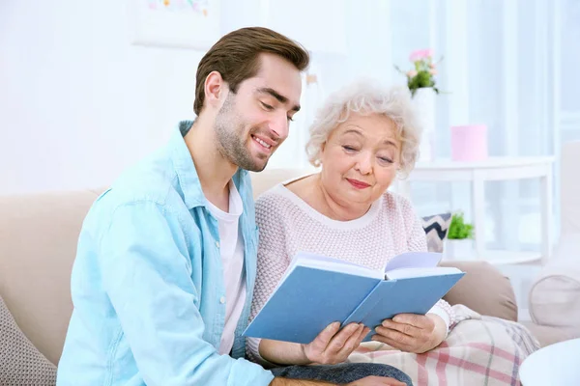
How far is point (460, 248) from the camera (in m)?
3.74
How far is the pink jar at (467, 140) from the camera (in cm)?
320.7
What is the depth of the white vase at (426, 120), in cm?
319.3
